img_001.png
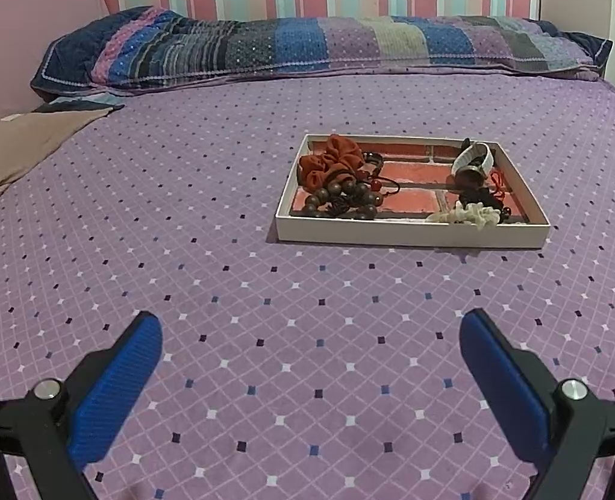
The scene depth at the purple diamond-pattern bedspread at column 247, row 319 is 346 mm.
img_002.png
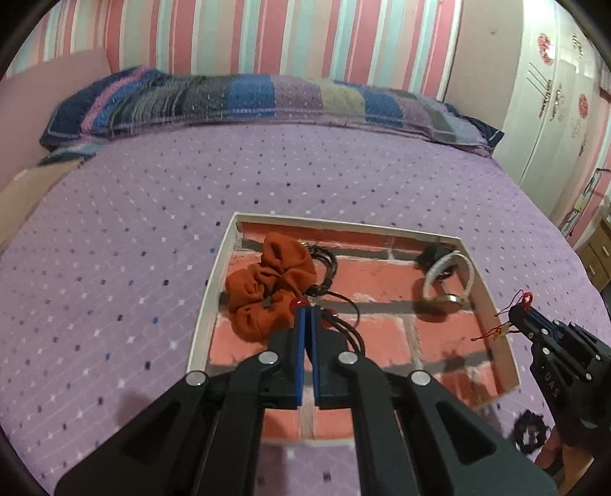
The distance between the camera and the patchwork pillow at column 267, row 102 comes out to 666 mm.
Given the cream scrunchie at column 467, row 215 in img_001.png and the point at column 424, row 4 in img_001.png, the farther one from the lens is the point at column 424, row 4 in img_001.png.
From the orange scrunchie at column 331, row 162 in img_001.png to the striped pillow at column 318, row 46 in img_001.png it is 708 mm.
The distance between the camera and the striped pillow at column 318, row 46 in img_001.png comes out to 1022 mm.
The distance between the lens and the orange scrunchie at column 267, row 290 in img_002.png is 211 mm.
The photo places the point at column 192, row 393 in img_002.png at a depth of 53 mm.
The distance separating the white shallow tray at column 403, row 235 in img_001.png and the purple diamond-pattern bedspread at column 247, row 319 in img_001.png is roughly 194 mm.
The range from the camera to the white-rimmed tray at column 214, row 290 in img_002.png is 214 mm.
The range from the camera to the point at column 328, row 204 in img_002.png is 370 mm.
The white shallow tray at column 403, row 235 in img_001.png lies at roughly 409 mm from the camera.
